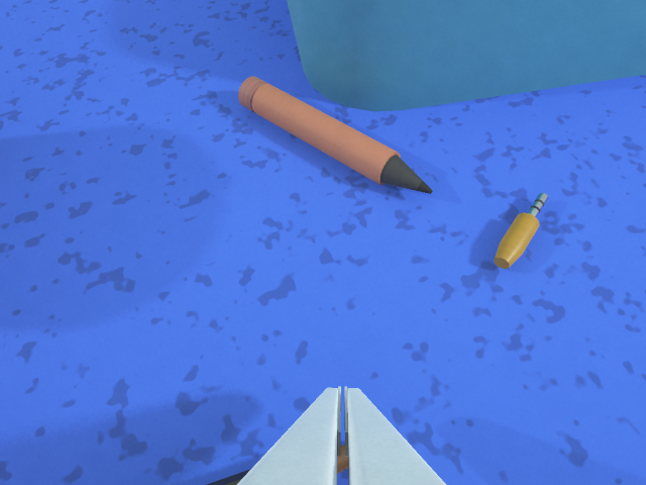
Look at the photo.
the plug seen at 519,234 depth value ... 0.152 m
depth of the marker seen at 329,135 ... 0.177 m
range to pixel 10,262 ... 0.164 m
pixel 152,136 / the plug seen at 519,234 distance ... 0.148 m
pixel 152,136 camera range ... 0.198 m
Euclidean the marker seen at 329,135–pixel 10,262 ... 0.121 m
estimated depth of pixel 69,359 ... 0.142 m
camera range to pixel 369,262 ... 0.158 m
